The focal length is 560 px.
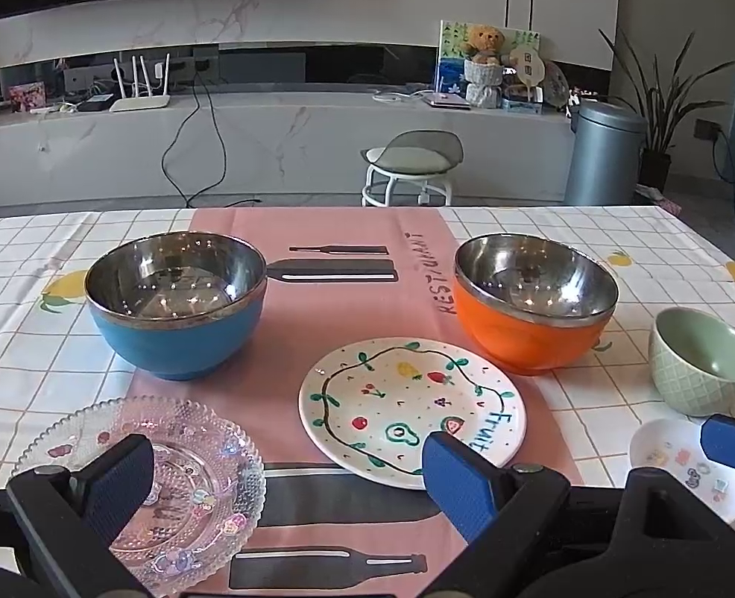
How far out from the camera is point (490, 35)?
69.25 inches

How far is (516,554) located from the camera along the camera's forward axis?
0.07m

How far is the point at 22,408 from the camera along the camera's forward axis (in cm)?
32.1

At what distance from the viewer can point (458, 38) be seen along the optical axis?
5.921ft

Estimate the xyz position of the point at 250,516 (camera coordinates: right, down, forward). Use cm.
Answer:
(-5.8, 11.2, 26.6)

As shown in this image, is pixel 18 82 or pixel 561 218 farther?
pixel 18 82

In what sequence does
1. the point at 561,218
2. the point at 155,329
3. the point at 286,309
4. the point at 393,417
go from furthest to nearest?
1. the point at 561,218
2. the point at 286,309
3. the point at 393,417
4. the point at 155,329

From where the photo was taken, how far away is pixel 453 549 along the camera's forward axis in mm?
267

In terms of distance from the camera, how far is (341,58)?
1833mm

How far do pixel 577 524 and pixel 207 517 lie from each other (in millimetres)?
225

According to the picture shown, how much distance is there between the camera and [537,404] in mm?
373

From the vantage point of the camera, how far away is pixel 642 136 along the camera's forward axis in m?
1.60

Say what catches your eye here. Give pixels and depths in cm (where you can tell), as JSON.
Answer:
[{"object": "pink runner", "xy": [337, 253], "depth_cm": 54.6}, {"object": "green bowl", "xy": [704, 361]}, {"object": "painted plate", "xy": [413, 409], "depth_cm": 35.0}, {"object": "blue bowl", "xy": [177, 312]}, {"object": "small white dish", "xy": [687, 473]}, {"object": "glass plate", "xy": [194, 488]}]

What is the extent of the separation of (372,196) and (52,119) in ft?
3.54

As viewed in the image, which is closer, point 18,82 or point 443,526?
point 443,526

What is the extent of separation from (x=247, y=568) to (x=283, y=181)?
5.302 feet

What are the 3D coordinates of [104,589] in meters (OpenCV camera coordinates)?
(-0.032, 0.037, 0.058)

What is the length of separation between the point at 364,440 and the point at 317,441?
0.100ft
